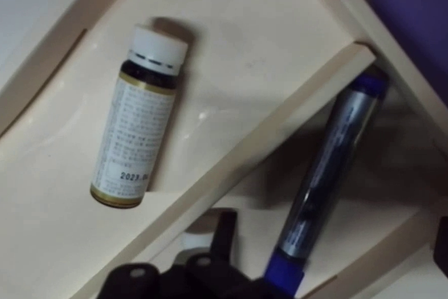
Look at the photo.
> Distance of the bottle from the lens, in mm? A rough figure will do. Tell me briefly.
Roughly 154 millimetres.
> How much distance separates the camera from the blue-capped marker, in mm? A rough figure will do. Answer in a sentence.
Its depth is about 170 millimetres.
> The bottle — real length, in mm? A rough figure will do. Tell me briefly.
Around 77 millimetres long.
